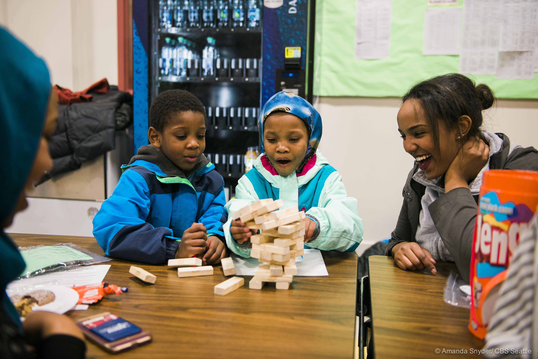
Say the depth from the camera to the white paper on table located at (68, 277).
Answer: I'd say 90.7 centimetres.
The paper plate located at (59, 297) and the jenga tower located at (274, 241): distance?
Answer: The distance is about 38.6 centimetres.
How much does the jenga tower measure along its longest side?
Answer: Around 17.3 centimetres long.
